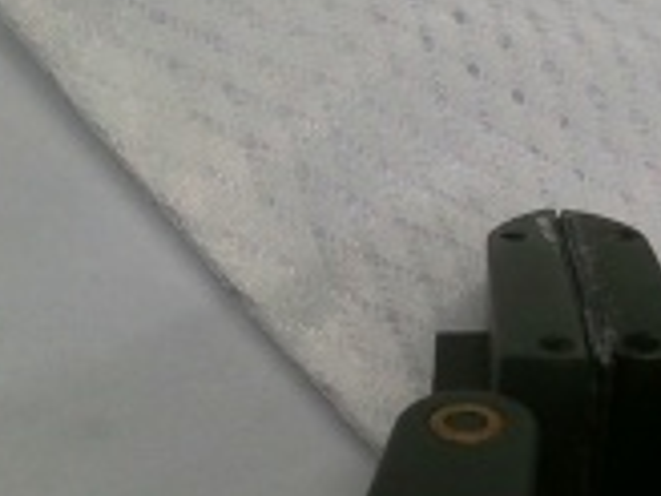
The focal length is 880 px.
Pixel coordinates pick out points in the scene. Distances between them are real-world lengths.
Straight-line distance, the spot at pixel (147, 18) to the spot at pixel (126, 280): 1.8 in.
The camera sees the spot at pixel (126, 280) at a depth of 5.6 in.
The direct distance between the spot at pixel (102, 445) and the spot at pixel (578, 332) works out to 3.1 in.
